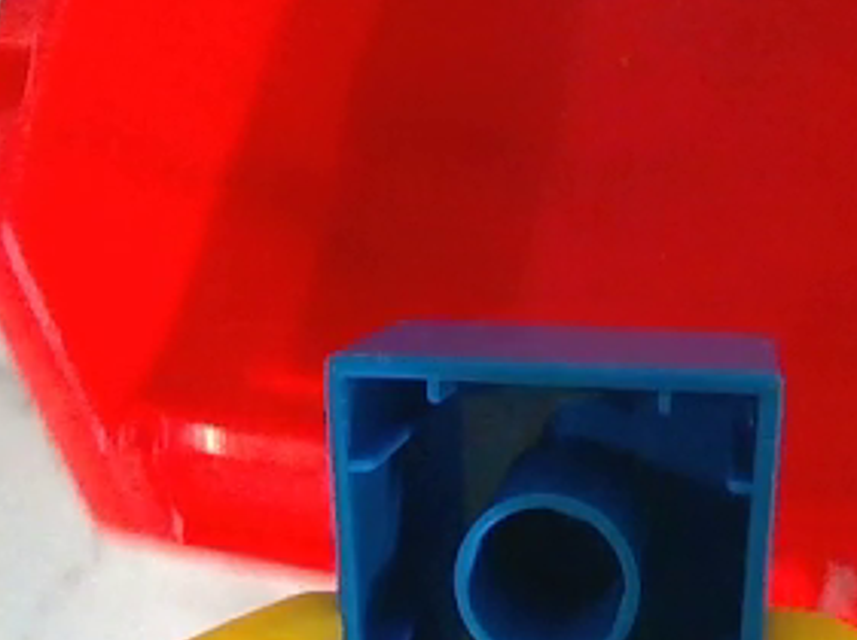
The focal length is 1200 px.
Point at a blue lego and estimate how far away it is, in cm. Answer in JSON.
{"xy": [553, 495], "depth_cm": 8.3}
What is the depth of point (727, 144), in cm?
19.7
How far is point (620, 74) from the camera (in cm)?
20.3
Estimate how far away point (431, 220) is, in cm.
20.5
